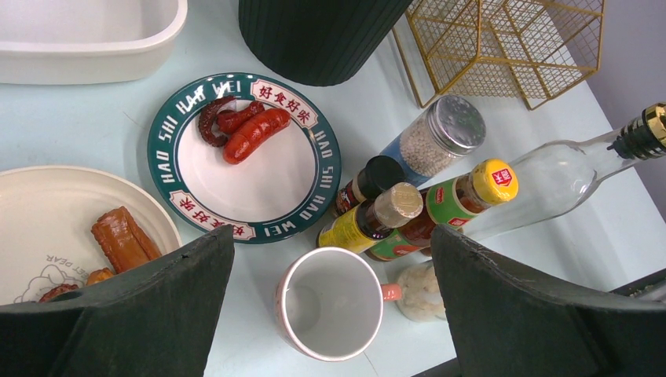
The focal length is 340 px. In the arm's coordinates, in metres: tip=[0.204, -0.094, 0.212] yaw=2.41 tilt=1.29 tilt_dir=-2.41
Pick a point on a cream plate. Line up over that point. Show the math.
Cream plate: at (56, 198)
Spot straight below the gripper: (259, 287)
Offset right in the image: about -0.180 m
Offset up in the image: about 0.066 m
Image right, in the arm's axes = (cos(yaw), sin(yaw)) = (cos(2.41), sin(2.41)) = (-0.744, 0.668)
Image up, in the arm's axes = (-sin(yaw), cos(yaw)) = (-0.668, -0.744)
Move = offset right * image right + offset up * image up = -0.180 * (-0.744, 0.668) + 0.066 * (-0.668, -0.744) = (0.090, -0.169) m
Target = tip + move = (0.204, -0.094) + (0.090, -0.169) = (0.294, -0.263) m
Distance to move = sqrt(0.090^2 + (-0.169)^2) = 0.191 m
Lined up to begin with (within 0.02 m)? 0.191 >= 0.02, so no
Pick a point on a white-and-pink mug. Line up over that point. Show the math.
White-and-pink mug: at (331, 294)
Spot straight below the gripper: (259, 287)
Offset right in the image: about 0.063 m
Offset up in the image: about -0.008 m
Image right, in the arm's axes = (cos(yaw), sin(yaw)) = (cos(2.41), sin(2.41)) = (-0.744, 0.668)
Image up, in the arm's axes = (-sin(yaw), cos(yaw)) = (-0.668, -0.744)
Move = offset right * image right + offset up * image up = 0.063 * (-0.744, 0.668) + (-0.008) * (-0.668, -0.744) = (-0.042, 0.048) m
Target = tip + move = (0.204, -0.094) + (-0.042, 0.048) = (0.162, -0.046) m
Distance to move = sqrt((-0.042)^2 + 0.048^2) = 0.064 m
Lined up to begin with (within 0.02 m)? 0.064 >= 0.02, so no
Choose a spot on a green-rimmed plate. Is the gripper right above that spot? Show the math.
Green-rimmed plate: at (269, 194)
Spot straight below the gripper: (259, 287)
Offset right in the image: about 0.003 m
Offset up in the image: about 0.097 m
Image right, in the arm's axes = (cos(yaw), sin(yaw)) = (cos(2.41), sin(2.41)) = (-0.744, 0.668)
Image up, in the arm's axes = (-sin(yaw), cos(yaw)) = (-0.668, -0.744)
Move = offset right * image right + offset up * image up = 0.003 * (-0.744, 0.668) + 0.097 * (-0.668, -0.744) = (-0.067, -0.070) m
Target = tip + move = (0.204, -0.094) + (-0.067, -0.070) = (0.137, -0.164) m
Distance to move = sqrt((-0.067)^2 + (-0.070)^2) = 0.097 m
Lined up (within 0.02 m)? 0.097 >= 0.02, so no
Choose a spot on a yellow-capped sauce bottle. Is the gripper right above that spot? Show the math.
Yellow-capped sauce bottle: at (366, 224)
Spot straight below the gripper: (259, 287)
Offset right in the image: about 0.068 m
Offset up in the image: about 0.041 m
Image right, in the arm's axes = (cos(yaw), sin(yaw)) = (cos(2.41), sin(2.41)) = (-0.744, 0.668)
Image up, in the arm's axes = (-sin(yaw), cos(yaw)) = (-0.668, -0.744)
Move = offset right * image right + offset up * image up = 0.068 * (-0.744, 0.668) + 0.041 * (-0.668, -0.744) = (-0.078, 0.015) m
Target = tip + move = (0.204, -0.094) + (-0.078, 0.015) = (0.126, -0.079) m
Distance to move = sqrt((-0.078)^2 + 0.015^2) = 0.079 m
Lined up (within 0.02 m)? 0.079 >= 0.02, so no
